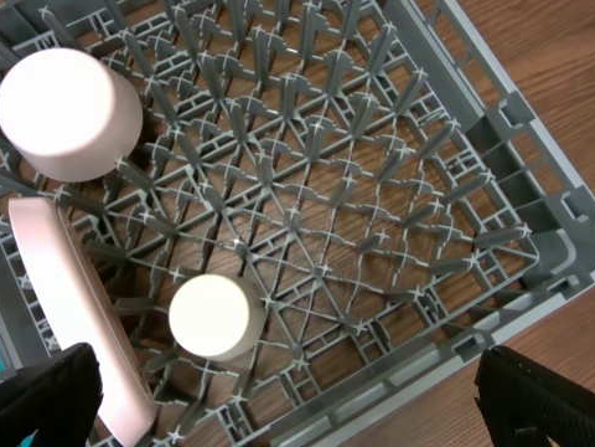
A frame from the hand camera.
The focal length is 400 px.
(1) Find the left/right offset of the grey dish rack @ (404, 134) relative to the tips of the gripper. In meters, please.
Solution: 0.120 m to the right, approximately.
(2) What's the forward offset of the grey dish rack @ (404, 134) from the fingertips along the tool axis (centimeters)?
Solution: Close to 35.5 cm.
